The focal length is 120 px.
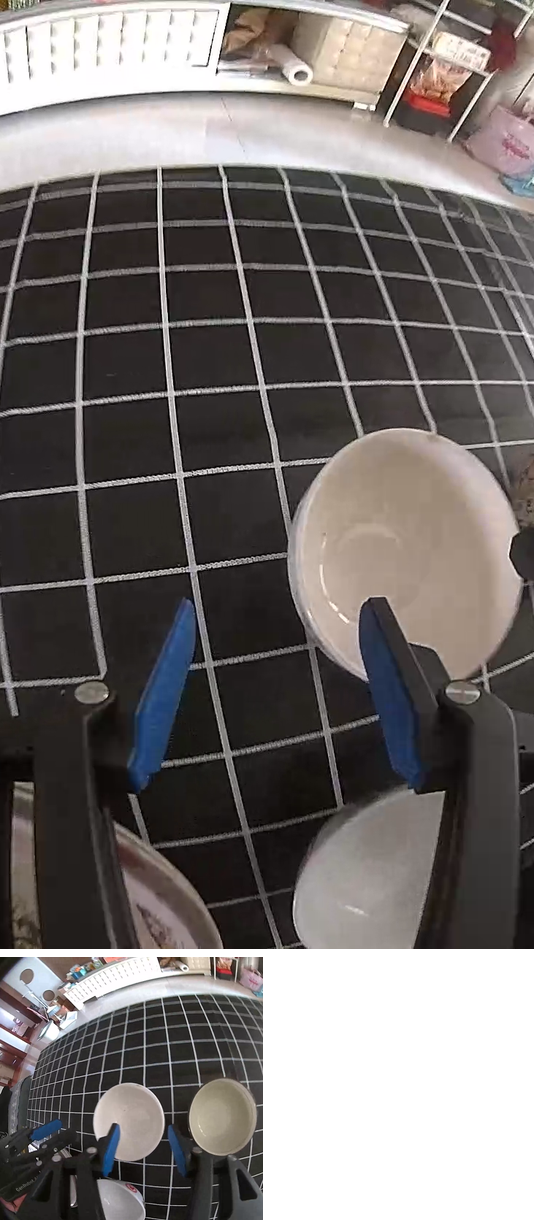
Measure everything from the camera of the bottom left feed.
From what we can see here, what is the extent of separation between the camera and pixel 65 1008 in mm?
1307

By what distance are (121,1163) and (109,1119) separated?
93mm

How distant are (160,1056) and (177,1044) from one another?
0.044 metres

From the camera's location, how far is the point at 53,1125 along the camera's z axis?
0.157m

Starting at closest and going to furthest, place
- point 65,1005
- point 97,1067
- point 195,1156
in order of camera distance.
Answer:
point 195,1156 → point 97,1067 → point 65,1005

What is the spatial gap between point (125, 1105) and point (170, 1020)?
21.8cm

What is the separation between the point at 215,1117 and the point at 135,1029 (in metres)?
0.255

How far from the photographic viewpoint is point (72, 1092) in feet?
1.004

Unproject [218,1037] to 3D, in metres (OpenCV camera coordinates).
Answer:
(0.178, -0.111, 0.195)

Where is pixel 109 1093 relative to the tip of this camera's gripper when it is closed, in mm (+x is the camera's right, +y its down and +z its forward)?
(-48, -35, 61)

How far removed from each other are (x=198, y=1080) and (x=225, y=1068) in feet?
0.201

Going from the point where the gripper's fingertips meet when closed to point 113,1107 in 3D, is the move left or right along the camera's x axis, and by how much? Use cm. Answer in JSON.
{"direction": "left", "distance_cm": 4.3}

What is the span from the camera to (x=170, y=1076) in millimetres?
216

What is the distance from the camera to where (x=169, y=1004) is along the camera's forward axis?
265mm

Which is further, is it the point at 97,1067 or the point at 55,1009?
the point at 55,1009

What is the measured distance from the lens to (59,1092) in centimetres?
33.1

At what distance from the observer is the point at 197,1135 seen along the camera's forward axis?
0.135 meters

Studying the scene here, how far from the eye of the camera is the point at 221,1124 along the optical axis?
0.140m

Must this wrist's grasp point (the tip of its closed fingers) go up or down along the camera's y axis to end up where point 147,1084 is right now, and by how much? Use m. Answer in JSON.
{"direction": "up", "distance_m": 0.050}

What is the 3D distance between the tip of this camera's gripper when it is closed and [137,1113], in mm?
76

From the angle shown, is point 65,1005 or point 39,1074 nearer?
point 39,1074

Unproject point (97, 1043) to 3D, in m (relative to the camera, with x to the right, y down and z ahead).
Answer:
(-0.096, -0.125, 0.319)

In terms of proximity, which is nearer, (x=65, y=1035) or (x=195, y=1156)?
(x=195, y=1156)

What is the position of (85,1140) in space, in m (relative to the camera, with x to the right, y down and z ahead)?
(-0.109, 0.115, 0.253)

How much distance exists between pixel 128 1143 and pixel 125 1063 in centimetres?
16.0

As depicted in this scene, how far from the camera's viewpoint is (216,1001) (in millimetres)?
215

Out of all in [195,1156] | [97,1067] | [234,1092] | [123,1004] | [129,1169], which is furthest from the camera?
[123,1004]
